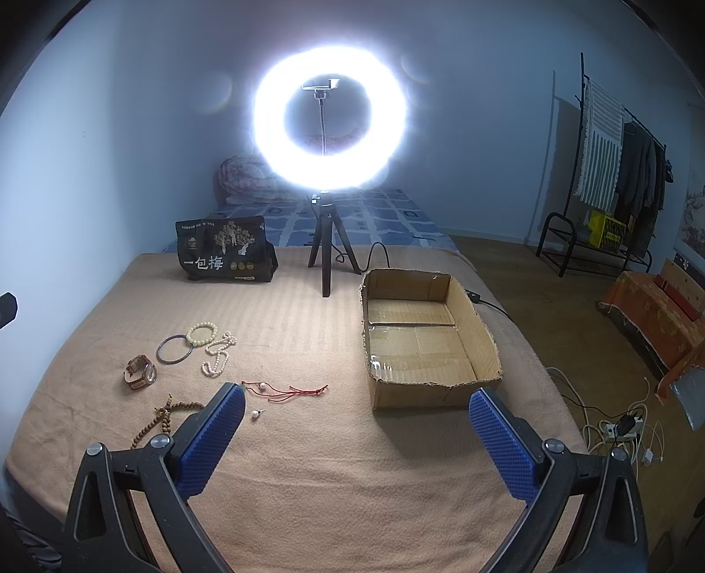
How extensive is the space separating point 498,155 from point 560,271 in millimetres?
929

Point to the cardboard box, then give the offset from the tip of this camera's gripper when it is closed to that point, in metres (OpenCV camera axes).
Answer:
(423, 340), offset (0.109, 0.019, 0.296)

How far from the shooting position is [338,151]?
16.97 inches

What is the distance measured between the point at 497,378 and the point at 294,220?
886 mm

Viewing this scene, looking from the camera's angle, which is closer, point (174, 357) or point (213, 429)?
point (213, 429)

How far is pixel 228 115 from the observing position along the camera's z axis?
3.541ft

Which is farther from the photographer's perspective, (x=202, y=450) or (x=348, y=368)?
(x=348, y=368)

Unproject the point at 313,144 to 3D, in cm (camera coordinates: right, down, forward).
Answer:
(-7.8, -29.7, 43.1)

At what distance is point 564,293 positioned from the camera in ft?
4.222

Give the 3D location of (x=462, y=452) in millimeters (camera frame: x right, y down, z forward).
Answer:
(127, 174, 270)

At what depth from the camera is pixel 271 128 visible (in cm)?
40.5

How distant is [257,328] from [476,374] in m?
0.359

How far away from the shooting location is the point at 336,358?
1.293 feet

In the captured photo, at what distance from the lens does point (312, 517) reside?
0.207 m

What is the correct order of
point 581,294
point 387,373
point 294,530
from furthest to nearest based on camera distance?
point 581,294 → point 387,373 → point 294,530

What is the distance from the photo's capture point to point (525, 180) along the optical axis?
162.1 cm

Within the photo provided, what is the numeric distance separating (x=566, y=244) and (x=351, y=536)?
265.2cm

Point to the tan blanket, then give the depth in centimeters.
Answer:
[309,441], 28.2 centimeters

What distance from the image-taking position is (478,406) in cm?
9.7
